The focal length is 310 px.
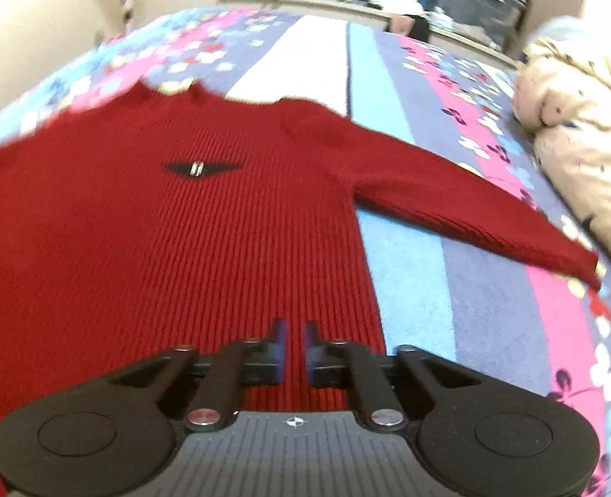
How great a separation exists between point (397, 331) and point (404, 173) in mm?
189

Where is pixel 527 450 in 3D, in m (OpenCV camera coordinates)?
(0.043, 0.038, 0.039)

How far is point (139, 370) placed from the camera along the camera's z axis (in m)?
0.07

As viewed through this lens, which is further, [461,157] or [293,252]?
[461,157]

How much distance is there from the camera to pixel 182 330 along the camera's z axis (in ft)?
0.62

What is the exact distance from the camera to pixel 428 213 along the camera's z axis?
0.30 meters

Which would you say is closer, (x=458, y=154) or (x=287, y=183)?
(x=287, y=183)

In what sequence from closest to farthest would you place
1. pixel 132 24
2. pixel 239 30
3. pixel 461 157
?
pixel 461 157 → pixel 239 30 → pixel 132 24

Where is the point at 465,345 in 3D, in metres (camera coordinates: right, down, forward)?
(0.134, 0.080, 0.227)

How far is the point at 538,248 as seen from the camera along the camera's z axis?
0.30 m

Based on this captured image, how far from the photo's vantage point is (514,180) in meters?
0.45

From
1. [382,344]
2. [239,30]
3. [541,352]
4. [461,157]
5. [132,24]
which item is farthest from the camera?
[132,24]

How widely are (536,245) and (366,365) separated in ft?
1.14

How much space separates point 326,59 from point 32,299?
74.8cm

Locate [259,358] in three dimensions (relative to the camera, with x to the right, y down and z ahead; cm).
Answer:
(-1.4, 3.4, 9.1)

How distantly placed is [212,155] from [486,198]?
332 mm

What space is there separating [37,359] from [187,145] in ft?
0.90

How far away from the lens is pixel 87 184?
0.26 m

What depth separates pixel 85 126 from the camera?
32.3 centimetres

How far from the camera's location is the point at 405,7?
1.41 m

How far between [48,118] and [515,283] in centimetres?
76.1

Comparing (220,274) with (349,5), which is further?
(349,5)

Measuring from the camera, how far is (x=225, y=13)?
3.435 ft
